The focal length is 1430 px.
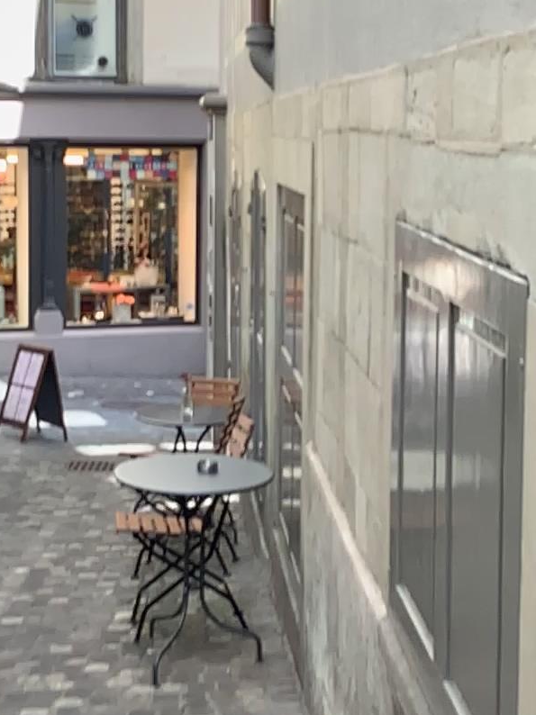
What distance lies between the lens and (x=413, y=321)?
2.85 meters

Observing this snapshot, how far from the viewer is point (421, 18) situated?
277 centimetres

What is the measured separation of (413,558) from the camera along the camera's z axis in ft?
9.26

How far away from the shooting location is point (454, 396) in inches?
96.2
